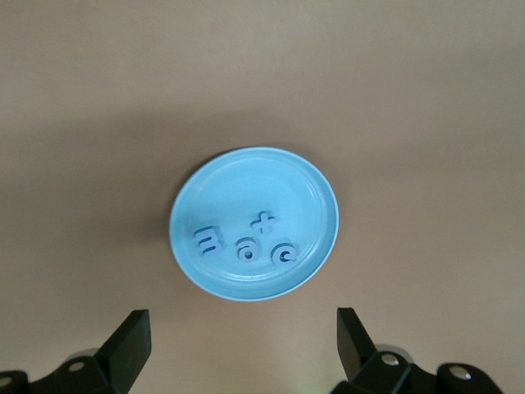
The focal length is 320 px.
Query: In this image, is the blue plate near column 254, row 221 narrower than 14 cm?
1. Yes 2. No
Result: 2
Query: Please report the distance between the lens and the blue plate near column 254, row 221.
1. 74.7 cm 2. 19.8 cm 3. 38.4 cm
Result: 3
